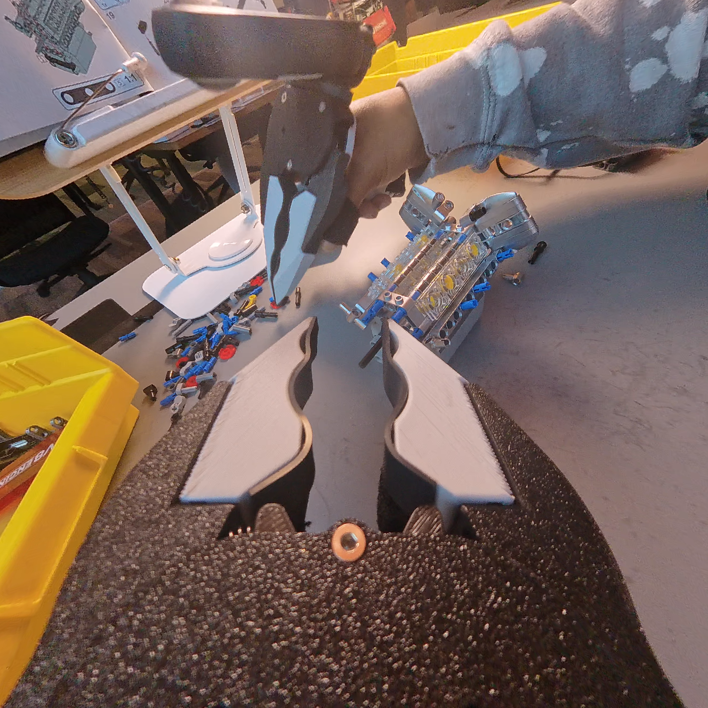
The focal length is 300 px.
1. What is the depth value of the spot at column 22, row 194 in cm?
21.2 cm
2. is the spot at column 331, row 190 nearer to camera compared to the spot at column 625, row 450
Nope
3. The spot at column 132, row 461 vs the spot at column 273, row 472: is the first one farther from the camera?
Yep
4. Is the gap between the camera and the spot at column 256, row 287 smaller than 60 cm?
Yep
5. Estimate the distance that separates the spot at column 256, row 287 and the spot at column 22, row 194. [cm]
17.9 cm
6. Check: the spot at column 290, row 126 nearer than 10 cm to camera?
Nope
